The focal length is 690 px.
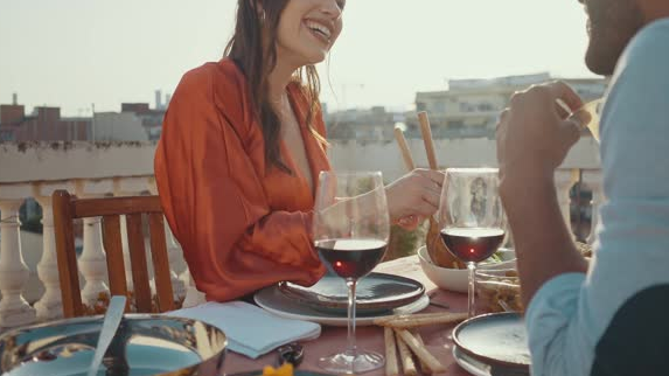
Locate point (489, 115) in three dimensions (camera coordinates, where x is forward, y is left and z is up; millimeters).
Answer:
(52430, -12015, 5644)

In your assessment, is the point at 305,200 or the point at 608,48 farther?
the point at 305,200

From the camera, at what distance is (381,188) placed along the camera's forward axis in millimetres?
1167

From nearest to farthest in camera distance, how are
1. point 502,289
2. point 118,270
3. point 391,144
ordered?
point 502,289, point 118,270, point 391,144

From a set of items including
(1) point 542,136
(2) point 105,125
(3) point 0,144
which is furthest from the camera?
(2) point 105,125

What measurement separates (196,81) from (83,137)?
40709mm

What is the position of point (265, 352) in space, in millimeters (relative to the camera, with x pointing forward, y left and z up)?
(1154, 113, -271)

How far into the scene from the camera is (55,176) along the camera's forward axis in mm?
3780

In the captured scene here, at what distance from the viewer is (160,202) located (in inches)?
80.3

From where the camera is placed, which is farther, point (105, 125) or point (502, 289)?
point (105, 125)

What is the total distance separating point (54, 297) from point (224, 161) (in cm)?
233

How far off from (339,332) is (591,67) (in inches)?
25.7

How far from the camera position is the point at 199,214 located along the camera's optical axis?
1.96 metres

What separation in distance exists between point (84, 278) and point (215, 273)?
9.10 feet

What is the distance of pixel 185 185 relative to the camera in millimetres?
2025

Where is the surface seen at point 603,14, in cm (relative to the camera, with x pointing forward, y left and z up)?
(95, -38, 25)

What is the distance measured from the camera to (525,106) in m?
0.92

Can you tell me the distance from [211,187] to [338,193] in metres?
0.88

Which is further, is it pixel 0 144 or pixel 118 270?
pixel 0 144

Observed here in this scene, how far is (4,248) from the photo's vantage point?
3.74 m

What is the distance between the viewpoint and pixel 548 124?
889mm

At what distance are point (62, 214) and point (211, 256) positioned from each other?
391mm

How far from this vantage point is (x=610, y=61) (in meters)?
1.03
